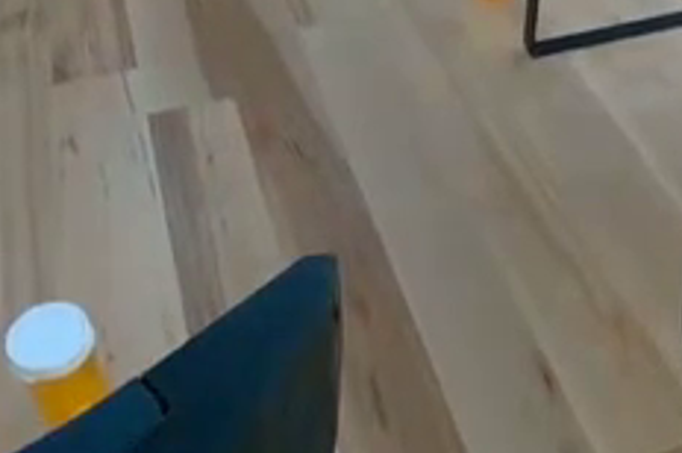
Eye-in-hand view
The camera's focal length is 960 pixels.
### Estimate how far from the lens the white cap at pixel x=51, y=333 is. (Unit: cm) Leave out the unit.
30.4

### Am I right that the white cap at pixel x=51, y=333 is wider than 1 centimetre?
Yes.

